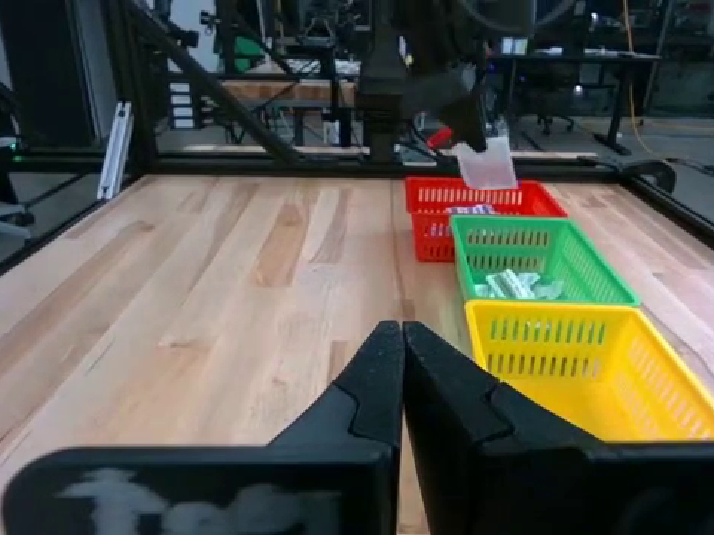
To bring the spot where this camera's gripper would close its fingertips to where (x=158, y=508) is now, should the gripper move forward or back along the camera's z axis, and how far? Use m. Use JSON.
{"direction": "back", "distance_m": 0.074}

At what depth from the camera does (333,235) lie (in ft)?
1.793

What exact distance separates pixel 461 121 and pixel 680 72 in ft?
14.940

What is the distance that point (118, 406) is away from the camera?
307mm

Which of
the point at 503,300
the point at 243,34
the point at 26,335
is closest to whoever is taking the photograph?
the point at 503,300

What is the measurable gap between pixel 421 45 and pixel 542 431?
40.2cm

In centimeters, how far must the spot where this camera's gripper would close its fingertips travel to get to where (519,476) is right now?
5.9

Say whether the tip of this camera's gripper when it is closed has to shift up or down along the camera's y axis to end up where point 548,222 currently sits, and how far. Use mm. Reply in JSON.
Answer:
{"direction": "up", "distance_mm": 59}

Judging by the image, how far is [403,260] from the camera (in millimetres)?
493

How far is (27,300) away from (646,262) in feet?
1.926

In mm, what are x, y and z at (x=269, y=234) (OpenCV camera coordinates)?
(-98, -38, 550)

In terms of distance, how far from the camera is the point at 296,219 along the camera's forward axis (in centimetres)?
59.3

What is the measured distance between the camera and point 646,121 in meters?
4.081

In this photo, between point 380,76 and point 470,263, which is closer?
point 470,263

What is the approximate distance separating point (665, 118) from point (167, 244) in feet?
15.325

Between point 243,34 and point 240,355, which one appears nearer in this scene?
point 240,355

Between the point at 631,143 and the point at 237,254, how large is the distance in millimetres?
4284

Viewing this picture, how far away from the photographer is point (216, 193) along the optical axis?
67.2cm

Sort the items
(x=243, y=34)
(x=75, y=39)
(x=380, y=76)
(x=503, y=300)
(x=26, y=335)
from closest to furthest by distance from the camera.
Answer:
(x=503, y=300) → (x=26, y=335) → (x=380, y=76) → (x=243, y=34) → (x=75, y=39)

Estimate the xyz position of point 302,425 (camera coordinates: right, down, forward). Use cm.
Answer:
(-0.7, 2.1, 6.3)

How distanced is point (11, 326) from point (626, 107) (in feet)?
15.251

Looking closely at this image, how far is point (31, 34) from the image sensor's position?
3331mm

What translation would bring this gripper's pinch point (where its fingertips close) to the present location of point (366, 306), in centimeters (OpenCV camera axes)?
(-0.4, 1.5, 30.5)

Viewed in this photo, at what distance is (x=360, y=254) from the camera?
504mm

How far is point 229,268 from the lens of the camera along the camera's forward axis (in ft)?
1.559

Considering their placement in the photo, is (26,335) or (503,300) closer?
(503,300)

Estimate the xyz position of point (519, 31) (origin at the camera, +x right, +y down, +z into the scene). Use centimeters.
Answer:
(13.0, -18.8, 38.3)
